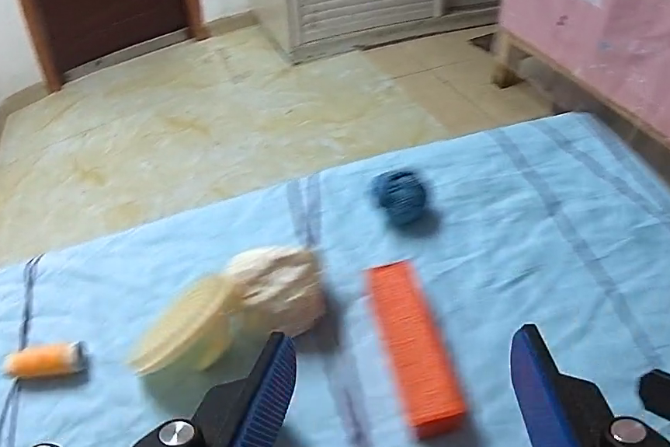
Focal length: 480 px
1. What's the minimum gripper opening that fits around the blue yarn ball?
Probably around 2.9cm.
